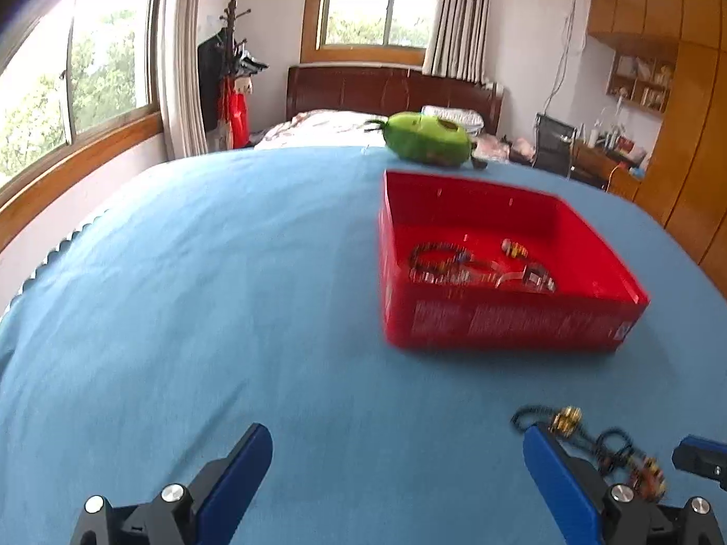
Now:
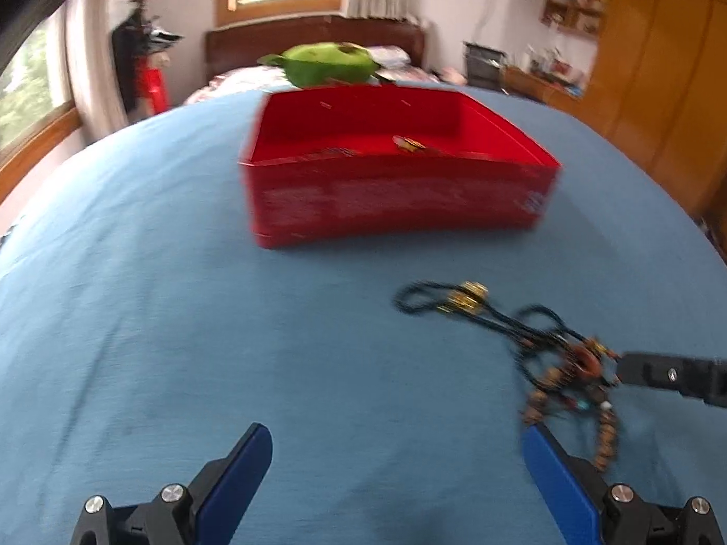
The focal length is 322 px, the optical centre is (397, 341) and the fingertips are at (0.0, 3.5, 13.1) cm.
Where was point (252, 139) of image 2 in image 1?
[389, 236]
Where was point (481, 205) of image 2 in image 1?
[581, 333]
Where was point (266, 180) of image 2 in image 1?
[417, 296]
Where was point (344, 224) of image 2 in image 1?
[468, 340]
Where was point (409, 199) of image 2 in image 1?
[527, 325]
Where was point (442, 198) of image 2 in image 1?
[553, 327]
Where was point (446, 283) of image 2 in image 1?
[551, 409]
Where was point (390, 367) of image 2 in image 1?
[508, 479]
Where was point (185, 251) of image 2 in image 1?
[307, 330]
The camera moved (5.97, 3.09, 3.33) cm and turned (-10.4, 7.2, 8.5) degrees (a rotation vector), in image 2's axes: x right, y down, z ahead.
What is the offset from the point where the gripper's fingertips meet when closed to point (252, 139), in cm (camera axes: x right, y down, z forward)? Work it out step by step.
In image 1: (389, 236)
Lens distortion: too large to triangulate
Estimated depth: about 19.2 cm
Right of the camera: about -11.1 cm
Down from the camera: about -15.4 cm
Offset = (right, down, depth) - fingertips = (-11.1, -15.4, 19.2) - (0.0, 3.5, 13.1) = (-11.1, -18.9, 6.1) cm
Would closing now pinch that exact spot? no
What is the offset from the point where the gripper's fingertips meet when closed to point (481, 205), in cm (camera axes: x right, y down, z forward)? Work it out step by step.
In image 1: (581, 333)
Lens distortion: too large to triangulate
Estimated depth: about 23.1 cm
Right of the camera: about 6.6 cm
Down from the camera: about -10.7 cm
Offset = (right, down, depth) - fingertips = (6.6, -10.7, 23.1) - (0.0, 3.5, 13.1) = (6.6, -14.2, 10.0) cm
Would closing now pinch that exact spot? no
